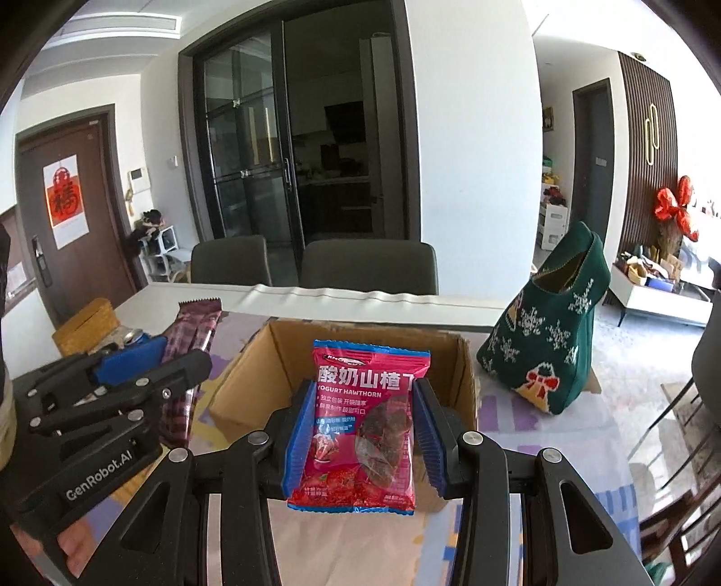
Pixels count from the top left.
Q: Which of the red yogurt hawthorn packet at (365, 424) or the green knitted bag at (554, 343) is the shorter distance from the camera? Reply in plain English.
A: The red yogurt hawthorn packet is nearer the lens.
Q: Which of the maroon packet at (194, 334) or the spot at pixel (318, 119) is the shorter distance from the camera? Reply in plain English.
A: The maroon packet at (194, 334) is nearer the lens.
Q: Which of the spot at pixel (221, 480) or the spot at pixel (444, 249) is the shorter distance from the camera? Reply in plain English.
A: The spot at pixel (221, 480) is nearer the lens.
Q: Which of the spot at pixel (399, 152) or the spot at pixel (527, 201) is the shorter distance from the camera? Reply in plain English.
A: The spot at pixel (527, 201) is nearer the lens.
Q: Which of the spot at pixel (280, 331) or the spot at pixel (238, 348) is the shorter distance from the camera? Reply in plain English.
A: The spot at pixel (280, 331) is nearer the lens.
